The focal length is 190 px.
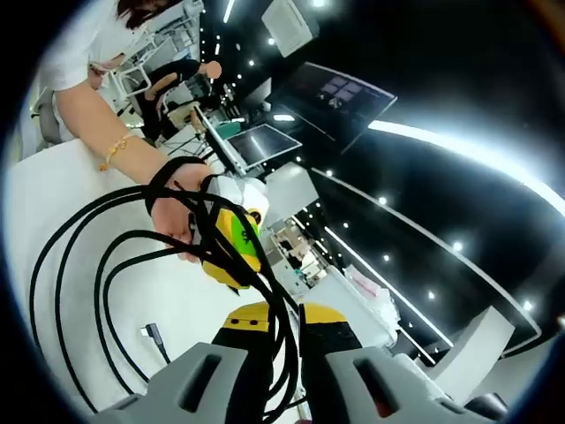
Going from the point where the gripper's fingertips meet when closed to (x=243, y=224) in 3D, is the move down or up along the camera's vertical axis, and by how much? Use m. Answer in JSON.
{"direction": "up", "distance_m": 0.048}

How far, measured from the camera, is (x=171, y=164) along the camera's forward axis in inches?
7.21

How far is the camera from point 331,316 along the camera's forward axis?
0.266 feet

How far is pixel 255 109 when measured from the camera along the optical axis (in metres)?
1.529

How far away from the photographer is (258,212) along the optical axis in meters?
0.235

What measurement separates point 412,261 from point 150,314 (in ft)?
14.457

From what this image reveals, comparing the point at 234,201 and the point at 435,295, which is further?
the point at 435,295

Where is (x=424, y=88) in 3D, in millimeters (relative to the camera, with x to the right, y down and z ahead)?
(1453, -1374, 1332)

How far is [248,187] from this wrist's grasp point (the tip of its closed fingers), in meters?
0.142

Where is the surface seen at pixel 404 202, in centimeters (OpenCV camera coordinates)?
(196.4, -17.7, 286.3)

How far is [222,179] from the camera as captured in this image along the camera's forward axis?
155 millimetres

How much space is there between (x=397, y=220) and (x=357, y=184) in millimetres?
1145

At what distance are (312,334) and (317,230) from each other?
5.708 meters

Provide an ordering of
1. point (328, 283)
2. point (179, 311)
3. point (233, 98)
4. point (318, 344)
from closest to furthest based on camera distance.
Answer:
point (318, 344), point (179, 311), point (328, 283), point (233, 98)

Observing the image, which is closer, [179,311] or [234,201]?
[234,201]

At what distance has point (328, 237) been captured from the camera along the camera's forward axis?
18.618ft

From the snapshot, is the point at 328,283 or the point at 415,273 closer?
the point at 328,283

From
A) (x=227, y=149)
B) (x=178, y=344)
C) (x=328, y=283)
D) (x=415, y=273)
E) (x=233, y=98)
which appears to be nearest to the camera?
(x=178, y=344)

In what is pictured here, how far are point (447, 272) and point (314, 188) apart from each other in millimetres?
4252

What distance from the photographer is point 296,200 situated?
5.391m

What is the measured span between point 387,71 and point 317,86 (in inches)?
66.12

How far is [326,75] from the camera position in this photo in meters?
0.759

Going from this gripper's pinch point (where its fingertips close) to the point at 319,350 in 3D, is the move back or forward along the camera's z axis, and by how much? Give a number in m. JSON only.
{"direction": "back", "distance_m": 0.072}

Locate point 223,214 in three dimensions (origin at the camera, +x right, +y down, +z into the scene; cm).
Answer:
(-4.6, 0.1, 11.8)

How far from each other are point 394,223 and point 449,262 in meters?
1.468

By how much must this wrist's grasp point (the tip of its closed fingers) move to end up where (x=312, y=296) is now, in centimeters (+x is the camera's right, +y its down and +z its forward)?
(7.6, 30.8, 62.4)

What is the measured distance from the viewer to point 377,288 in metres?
0.643
